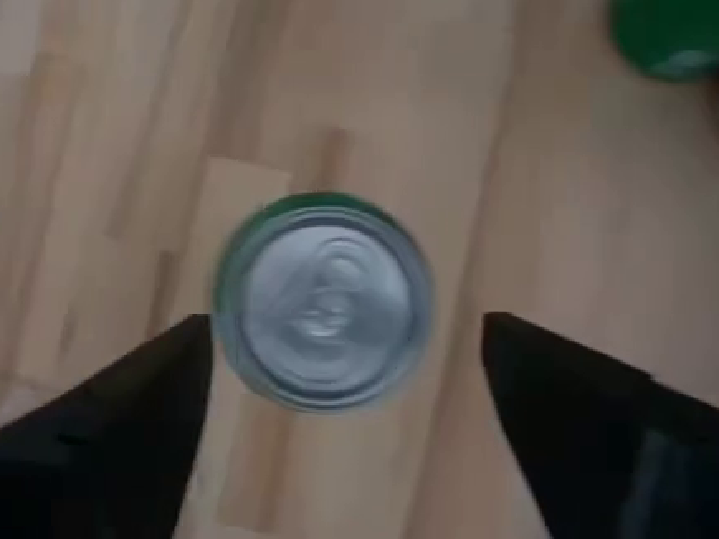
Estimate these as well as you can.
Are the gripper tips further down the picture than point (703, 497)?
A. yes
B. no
B. no
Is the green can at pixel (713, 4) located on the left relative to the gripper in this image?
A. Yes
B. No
B. No
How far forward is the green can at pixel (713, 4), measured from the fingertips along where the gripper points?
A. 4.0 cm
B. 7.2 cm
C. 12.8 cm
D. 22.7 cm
C. 12.8 cm
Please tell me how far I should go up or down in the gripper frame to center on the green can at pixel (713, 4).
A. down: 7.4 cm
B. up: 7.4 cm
B. up: 7.4 cm
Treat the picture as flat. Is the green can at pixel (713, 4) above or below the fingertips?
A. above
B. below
A. above
